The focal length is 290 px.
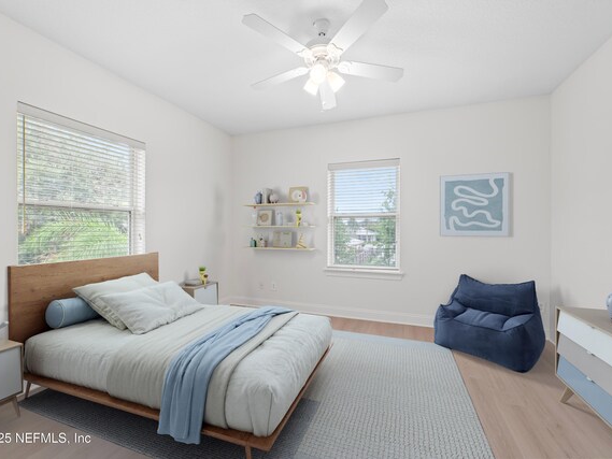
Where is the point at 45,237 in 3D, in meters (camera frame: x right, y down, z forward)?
(-2.11, 0.06, 2.42)

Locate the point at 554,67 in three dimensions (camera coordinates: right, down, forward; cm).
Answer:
(229, -149, 255)

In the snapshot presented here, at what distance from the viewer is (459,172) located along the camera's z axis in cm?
342

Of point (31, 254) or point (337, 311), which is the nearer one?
point (31, 254)

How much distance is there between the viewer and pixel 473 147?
11.1ft

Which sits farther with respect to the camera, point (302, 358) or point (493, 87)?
point (493, 87)

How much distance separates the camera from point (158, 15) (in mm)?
2059

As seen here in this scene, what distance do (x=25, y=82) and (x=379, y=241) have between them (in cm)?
374

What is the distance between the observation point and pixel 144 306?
2.28m

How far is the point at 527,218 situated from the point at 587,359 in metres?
1.94

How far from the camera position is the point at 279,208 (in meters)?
4.32

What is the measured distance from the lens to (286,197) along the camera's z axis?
4295mm

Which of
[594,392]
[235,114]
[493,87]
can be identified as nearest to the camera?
[594,392]

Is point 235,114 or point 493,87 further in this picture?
point 235,114

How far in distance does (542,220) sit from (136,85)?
4.66 m

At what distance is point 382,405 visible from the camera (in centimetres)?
199

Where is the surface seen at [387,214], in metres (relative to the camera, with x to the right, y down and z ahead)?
(1.10, -0.20, 3.78)

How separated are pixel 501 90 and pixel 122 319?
418 centimetres

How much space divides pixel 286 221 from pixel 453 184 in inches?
89.3

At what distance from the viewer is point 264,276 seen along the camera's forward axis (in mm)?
4430

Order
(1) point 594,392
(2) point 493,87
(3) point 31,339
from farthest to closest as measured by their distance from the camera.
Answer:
1. (2) point 493,87
2. (3) point 31,339
3. (1) point 594,392

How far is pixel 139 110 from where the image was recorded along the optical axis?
3.11 m

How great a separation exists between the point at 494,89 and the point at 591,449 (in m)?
3.12
